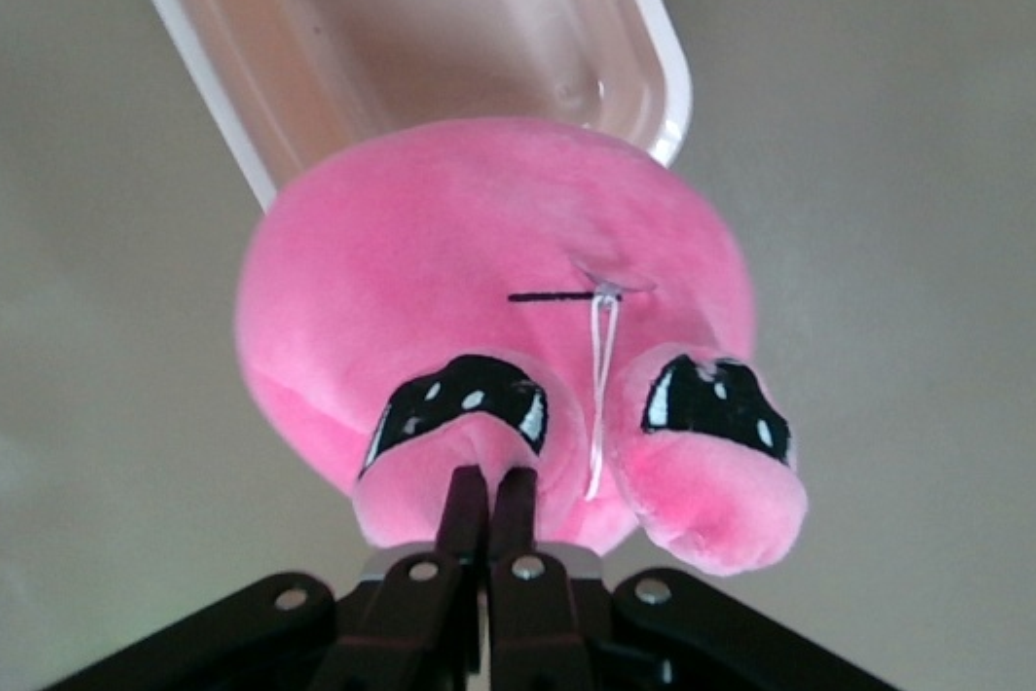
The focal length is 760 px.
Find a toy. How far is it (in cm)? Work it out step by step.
Location: (493, 294)
Edge pixels: (237, 312), (747, 356)
Span in pixels = sqrt((747 - 237)**2 + (356 - 312)**2) = 512 px
Physical span ~ 13.9 cm
Depth = focal length * physical span / span in pixels = 760 * 13.9 / 512 = 20.6 cm
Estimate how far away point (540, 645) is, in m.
0.092
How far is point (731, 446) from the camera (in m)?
0.165
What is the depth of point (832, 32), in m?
0.522
